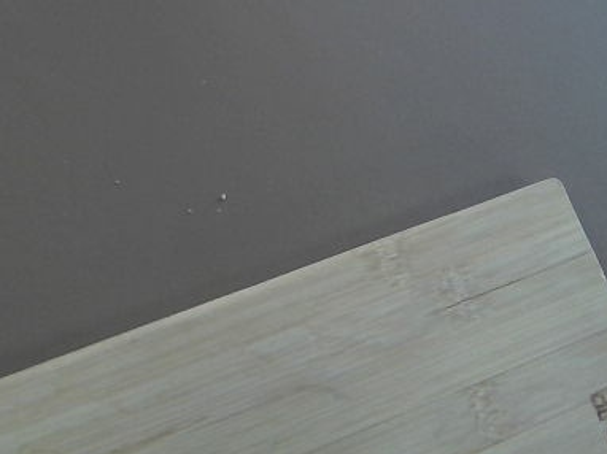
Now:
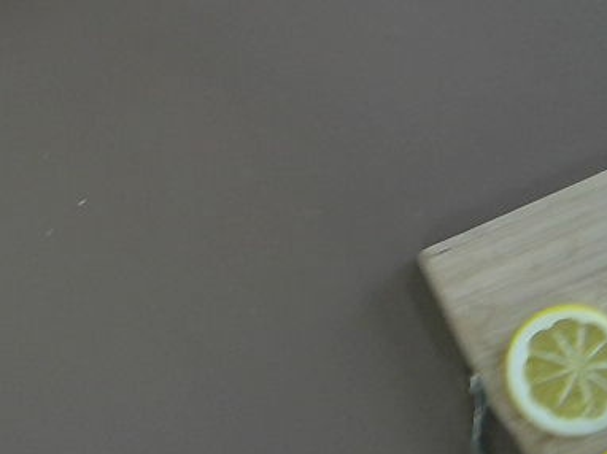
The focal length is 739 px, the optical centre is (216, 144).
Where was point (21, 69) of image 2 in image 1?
out of view
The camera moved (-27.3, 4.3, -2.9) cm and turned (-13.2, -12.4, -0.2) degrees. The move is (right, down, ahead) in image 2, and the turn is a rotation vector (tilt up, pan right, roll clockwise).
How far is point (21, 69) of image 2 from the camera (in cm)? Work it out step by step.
Same point in image 1: out of view, so can't triangulate
Estimated depth ≈ 39.3 cm
